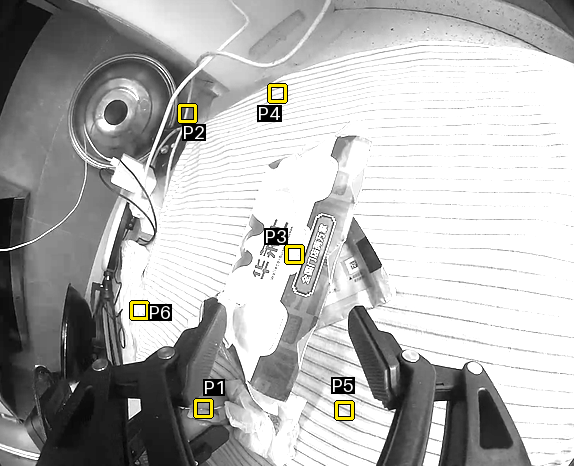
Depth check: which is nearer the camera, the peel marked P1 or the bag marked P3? the bag
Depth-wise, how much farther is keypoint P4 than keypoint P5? about 14.5 centimeters
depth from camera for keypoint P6 about 32.3 centimeters
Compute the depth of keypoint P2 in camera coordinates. about 38.9 centimeters
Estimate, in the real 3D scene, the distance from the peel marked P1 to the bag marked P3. about 14.9 centimeters
